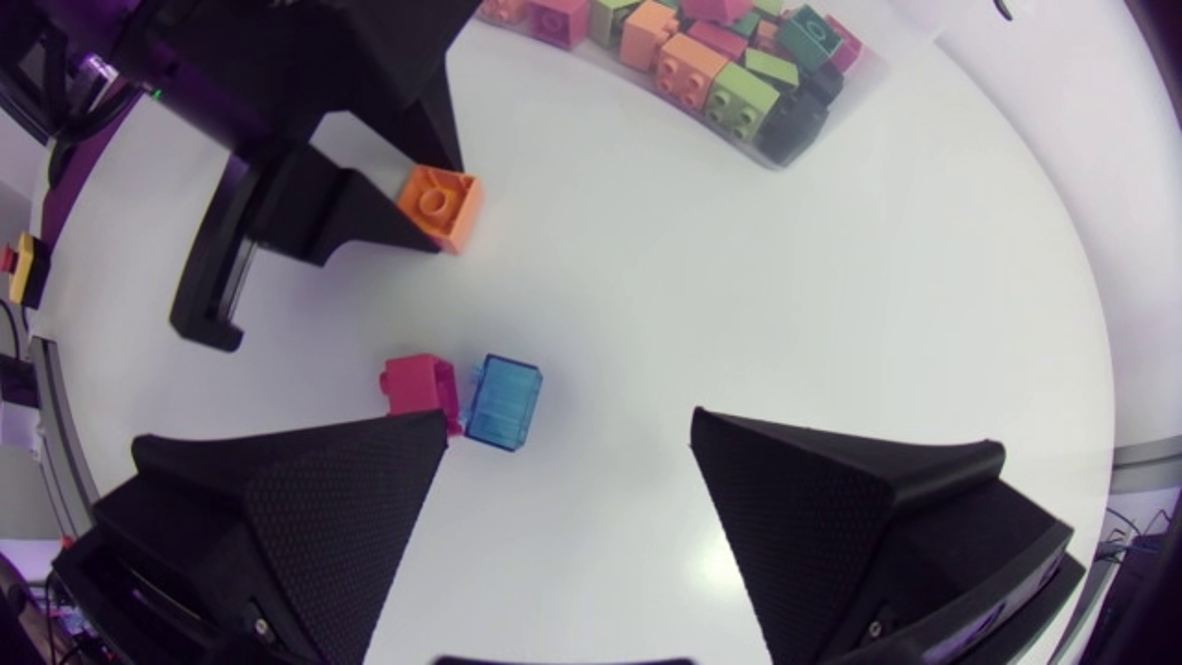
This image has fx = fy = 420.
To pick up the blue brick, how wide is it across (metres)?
0.021

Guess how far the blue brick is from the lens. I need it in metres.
0.143

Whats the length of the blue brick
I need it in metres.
0.031

